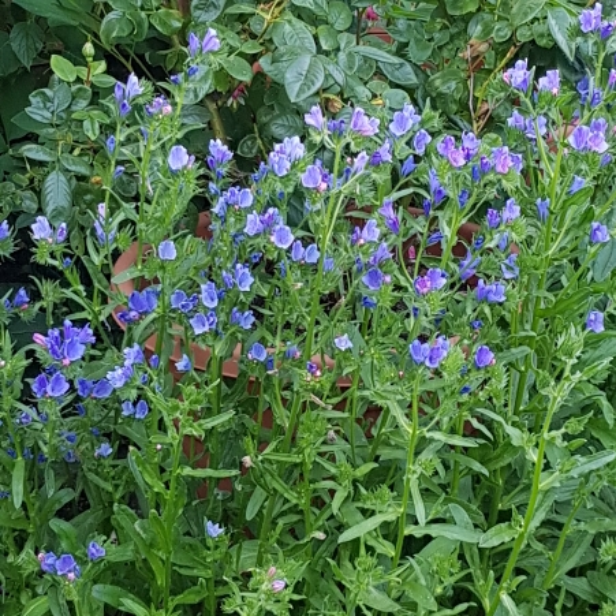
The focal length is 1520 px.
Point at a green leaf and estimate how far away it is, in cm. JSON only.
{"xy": [445, 532], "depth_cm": 139.4}
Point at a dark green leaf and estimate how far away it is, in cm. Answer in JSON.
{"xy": [56, 197], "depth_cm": 178.6}
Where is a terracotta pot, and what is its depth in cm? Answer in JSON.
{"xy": [152, 340], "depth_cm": 169.2}
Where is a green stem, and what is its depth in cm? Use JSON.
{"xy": [409, 471], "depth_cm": 135.9}
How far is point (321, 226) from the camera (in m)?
1.398
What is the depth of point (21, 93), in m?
2.109
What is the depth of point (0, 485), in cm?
147.5
